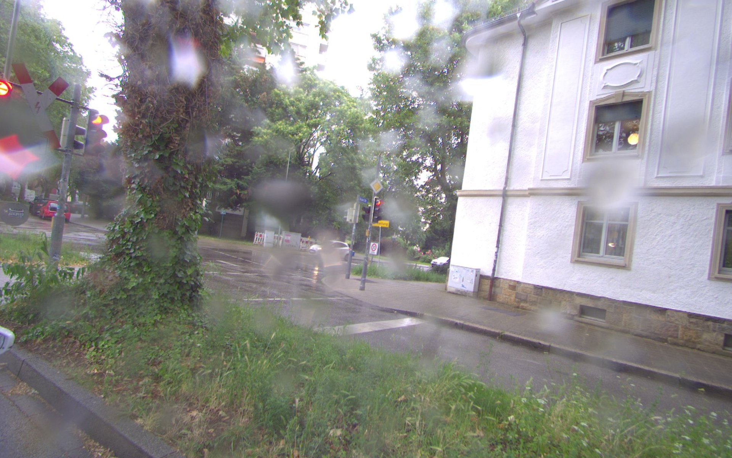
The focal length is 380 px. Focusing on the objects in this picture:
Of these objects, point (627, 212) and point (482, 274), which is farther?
point (482, 274)

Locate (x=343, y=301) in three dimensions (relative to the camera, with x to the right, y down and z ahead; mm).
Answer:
(-665, 1629, 10255)

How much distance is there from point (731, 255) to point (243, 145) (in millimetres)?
31750

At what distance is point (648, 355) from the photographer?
7928 millimetres

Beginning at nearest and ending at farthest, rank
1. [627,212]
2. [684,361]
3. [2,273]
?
1. [2,273]
2. [684,361]
3. [627,212]

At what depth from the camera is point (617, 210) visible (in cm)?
1085

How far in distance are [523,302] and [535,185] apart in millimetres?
3742

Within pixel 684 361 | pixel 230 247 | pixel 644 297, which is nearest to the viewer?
pixel 684 361

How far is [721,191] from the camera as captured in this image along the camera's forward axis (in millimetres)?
9097

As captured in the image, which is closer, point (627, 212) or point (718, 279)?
point (718, 279)

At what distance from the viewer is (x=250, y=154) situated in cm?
3379

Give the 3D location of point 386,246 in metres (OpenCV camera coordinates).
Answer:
(2.71, 1.06, 54.73)

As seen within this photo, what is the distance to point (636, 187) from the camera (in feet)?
33.9

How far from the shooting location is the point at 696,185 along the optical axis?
9.52 metres

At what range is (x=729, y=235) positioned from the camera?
30.7 feet

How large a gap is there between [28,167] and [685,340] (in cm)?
8546

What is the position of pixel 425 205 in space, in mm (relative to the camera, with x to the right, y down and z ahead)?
(3242, -1831, 21223)

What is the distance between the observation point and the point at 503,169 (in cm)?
1373

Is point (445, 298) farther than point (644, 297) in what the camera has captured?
Yes

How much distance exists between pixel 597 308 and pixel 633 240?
2099 mm

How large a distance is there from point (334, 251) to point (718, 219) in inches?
915

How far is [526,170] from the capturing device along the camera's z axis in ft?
42.9

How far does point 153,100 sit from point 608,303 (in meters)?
11.6
